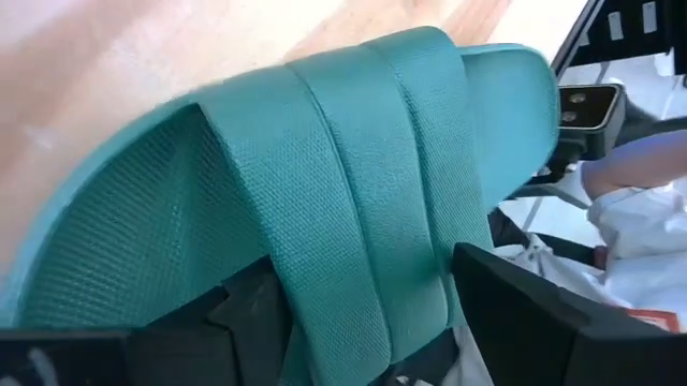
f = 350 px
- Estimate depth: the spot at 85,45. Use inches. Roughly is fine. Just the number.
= 4
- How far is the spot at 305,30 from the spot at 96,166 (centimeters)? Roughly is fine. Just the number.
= 9
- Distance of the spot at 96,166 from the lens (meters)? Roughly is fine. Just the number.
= 0.09
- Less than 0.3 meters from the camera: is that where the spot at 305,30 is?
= yes
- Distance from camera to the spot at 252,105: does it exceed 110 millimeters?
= no
